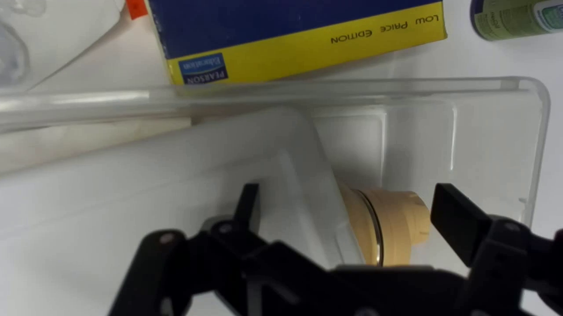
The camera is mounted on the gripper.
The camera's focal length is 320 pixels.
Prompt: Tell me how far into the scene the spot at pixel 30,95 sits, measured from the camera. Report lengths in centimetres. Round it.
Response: The spot at pixel 30,95 sits about 20 cm away.

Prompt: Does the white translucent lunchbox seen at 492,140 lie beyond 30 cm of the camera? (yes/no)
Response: no

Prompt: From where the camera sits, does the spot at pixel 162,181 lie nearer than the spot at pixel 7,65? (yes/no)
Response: yes

